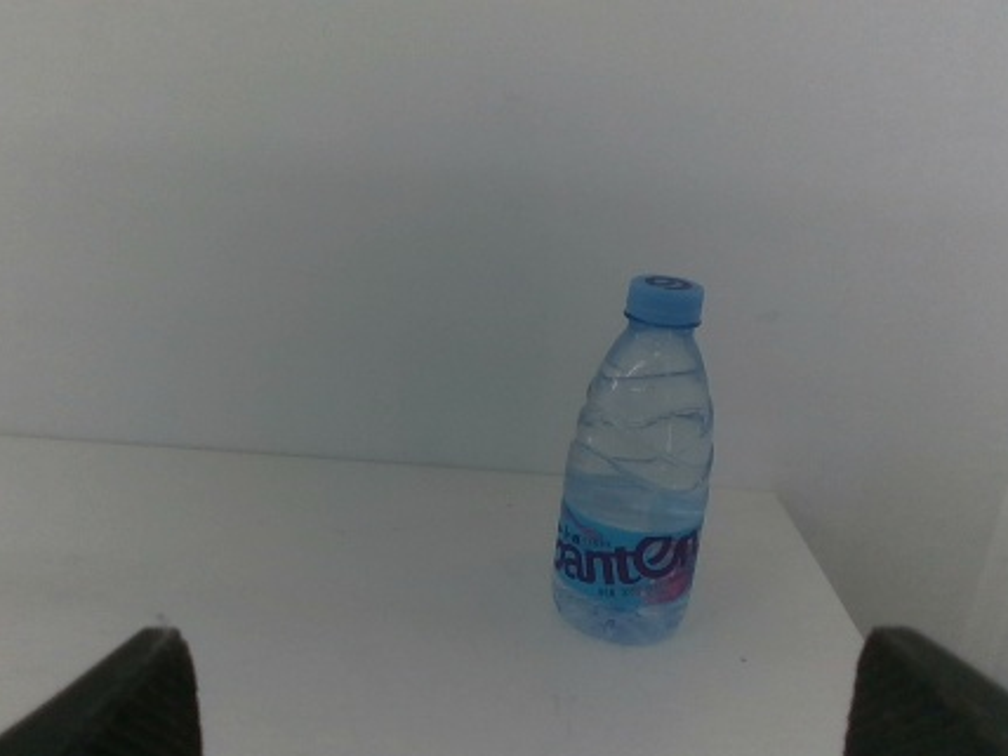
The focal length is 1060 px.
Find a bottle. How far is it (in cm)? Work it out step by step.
Location: (644, 443)
Opposite edges: (568, 450), (710, 467)
Apparent size = √((710 − 568)² + (467 − 450)²) = 143 px
True size ≈ 6.1 cm
Depth = focal length × true size ÷ apparent size = 1060 × 6.1 ÷ 143 = 45.2 cm
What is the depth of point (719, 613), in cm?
51.8
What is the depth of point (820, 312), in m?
0.608
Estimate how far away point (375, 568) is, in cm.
52.7
